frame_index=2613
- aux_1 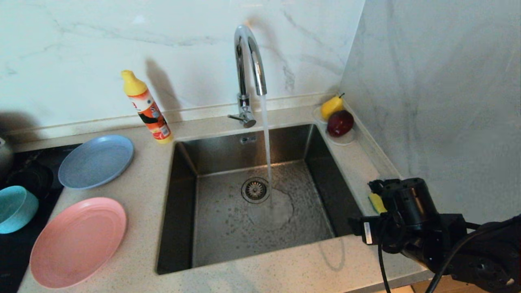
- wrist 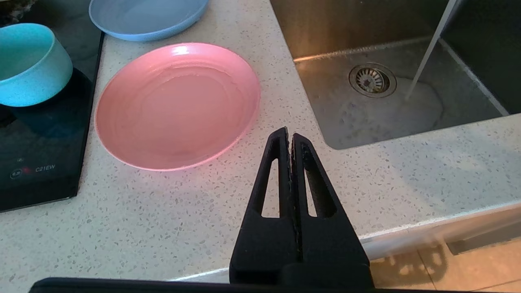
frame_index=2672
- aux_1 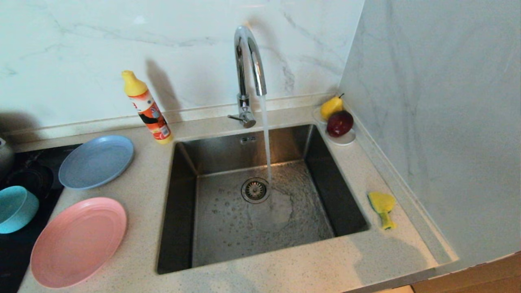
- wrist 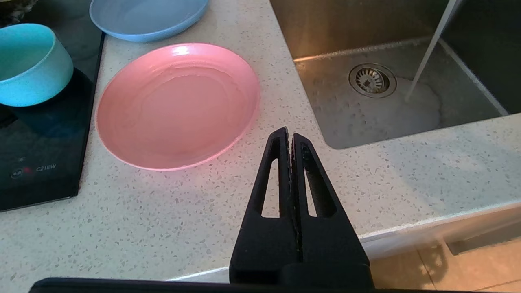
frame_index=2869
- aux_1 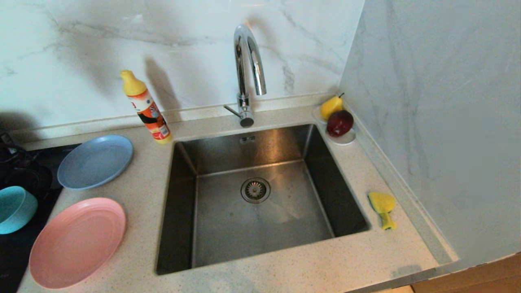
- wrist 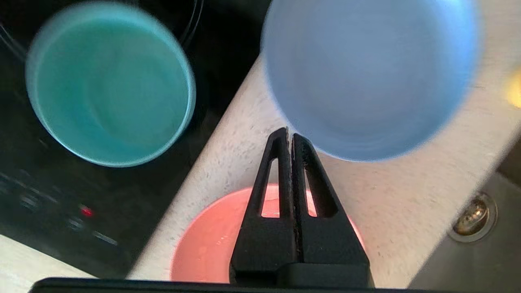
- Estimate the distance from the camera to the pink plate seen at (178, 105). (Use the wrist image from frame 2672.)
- 36.9 cm
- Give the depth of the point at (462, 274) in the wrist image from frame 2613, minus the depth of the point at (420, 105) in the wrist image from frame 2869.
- 55.2 cm
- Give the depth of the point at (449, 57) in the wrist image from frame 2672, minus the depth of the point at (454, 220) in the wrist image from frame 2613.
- 41.6 cm
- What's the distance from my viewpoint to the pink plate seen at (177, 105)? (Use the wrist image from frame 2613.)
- 36.7 cm
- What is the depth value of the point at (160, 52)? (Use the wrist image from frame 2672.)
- 38.9 cm
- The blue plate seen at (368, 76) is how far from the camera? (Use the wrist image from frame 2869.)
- 27.8 cm
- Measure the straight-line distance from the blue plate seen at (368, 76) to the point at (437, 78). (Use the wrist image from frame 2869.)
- 7.2 cm
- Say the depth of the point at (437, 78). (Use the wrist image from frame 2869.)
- 27.4 cm
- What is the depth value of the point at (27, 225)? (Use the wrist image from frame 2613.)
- 27.7 cm
